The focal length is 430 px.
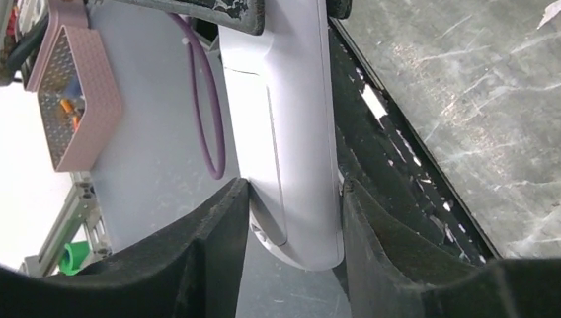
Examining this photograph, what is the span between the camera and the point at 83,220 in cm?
75.3

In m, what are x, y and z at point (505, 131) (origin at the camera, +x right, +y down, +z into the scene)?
(0.139, -0.017, 0.254)

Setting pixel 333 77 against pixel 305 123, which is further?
pixel 333 77

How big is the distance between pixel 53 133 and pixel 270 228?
708 millimetres

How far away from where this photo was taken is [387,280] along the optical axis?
6.3 centimetres

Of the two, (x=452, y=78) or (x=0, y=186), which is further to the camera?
(x=0, y=186)

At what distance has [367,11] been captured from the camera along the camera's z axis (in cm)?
32.4

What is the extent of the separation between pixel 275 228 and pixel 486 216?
0.585ft

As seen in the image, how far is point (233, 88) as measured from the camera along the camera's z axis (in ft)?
0.455

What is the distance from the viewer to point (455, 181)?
0.915 ft

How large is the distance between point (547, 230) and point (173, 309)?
0.241 meters

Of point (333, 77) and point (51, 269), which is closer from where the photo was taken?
point (333, 77)

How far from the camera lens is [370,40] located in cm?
32.4

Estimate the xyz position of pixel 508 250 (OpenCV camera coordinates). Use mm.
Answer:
(140, 56, 257)

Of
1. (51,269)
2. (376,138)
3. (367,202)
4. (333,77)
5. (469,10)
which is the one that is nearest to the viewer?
(367,202)

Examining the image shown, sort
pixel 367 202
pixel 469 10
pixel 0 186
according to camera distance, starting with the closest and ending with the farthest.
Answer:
1. pixel 367 202
2. pixel 469 10
3. pixel 0 186

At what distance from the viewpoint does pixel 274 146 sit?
13.2cm

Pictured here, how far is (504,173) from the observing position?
0.256 m

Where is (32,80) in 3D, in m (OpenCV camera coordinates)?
(-0.425, -0.136, 0.756)

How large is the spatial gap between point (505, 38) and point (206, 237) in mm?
240

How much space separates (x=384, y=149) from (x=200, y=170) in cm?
24.1

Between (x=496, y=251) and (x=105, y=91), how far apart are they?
55.6 centimetres

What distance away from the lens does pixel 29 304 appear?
4.1cm
